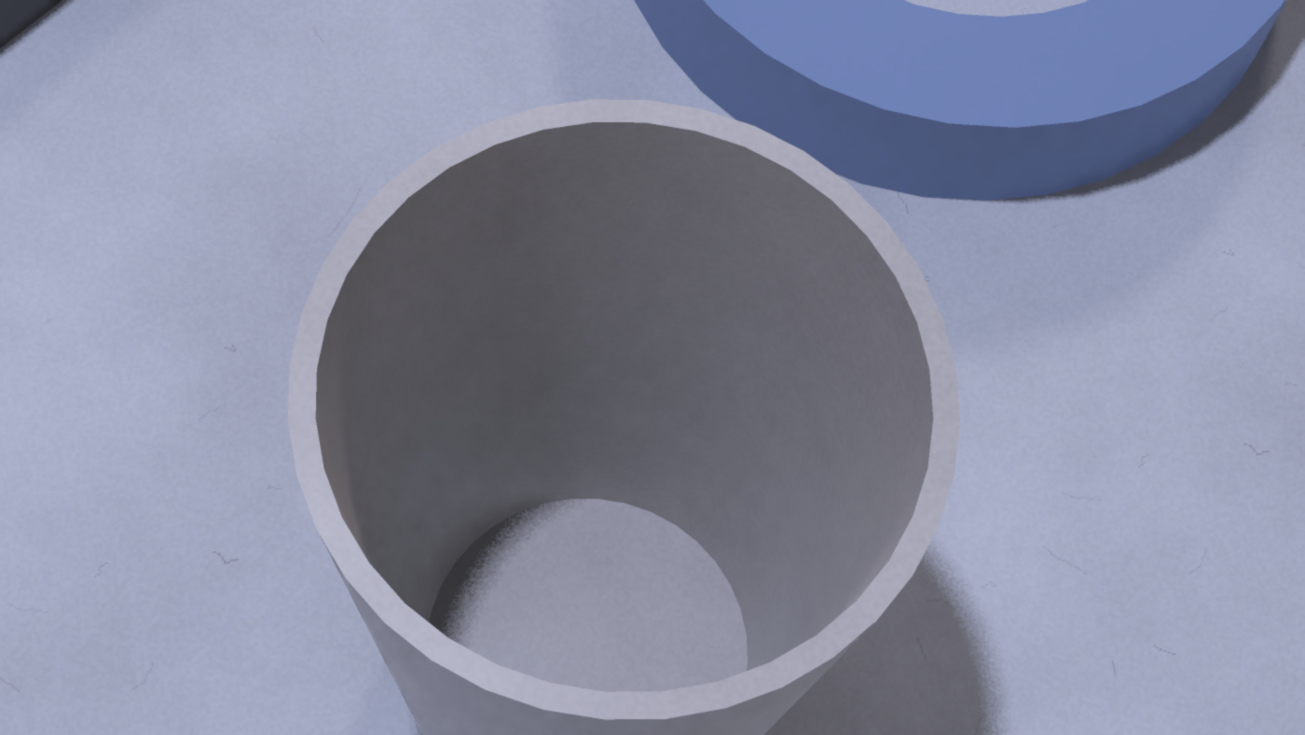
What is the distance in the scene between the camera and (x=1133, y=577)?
1.286 ft

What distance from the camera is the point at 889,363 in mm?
308

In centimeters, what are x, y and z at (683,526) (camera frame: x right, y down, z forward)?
(0.5, 2.3, 38.4)

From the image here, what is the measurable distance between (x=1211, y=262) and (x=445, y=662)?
7.13 inches

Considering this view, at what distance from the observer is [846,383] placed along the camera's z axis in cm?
32.2

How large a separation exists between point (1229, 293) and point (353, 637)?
146 millimetres

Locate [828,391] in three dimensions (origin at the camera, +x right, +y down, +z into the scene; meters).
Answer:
(0.022, 0.003, 0.327)

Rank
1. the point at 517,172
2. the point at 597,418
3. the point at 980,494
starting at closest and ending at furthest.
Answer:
the point at 517,172, the point at 597,418, the point at 980,494

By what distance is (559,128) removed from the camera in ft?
0.999

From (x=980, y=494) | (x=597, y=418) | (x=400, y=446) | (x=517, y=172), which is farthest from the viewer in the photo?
(x=980, y=494)

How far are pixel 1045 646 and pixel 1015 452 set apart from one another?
3.1 cm

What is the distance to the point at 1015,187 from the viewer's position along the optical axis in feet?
1.354

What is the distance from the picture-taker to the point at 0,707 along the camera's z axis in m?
0.372

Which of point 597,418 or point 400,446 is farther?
point 597,418

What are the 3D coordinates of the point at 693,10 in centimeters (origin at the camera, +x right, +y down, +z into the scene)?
(0.6, -5.5, 40.4)

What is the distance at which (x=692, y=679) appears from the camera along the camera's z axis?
14.83 inches

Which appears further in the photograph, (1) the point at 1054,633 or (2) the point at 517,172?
(1) the point at 1054,633

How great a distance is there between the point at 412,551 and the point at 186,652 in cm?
4.2

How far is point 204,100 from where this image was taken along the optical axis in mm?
413

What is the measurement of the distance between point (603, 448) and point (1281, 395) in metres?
0.109

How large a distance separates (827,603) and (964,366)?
0.086 metres

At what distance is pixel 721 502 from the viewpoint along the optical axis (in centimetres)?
37.1
